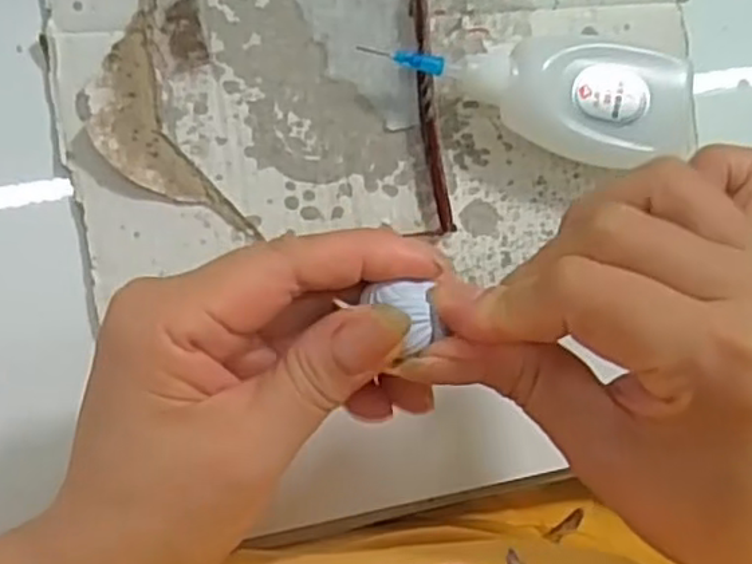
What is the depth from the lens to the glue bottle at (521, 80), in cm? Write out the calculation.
Opposite edges: (387, 59), (686, 61)
Actual size across the view ≈ 10.7 cm
Apparent size = sqrt((686 - 387)^2 + (61 - 59)^2) = 299 px
Focal length ≈ 820 px
Depth = focal length * actual size / apparent size = 820 * 10.7 / 299 = 29.3 cm
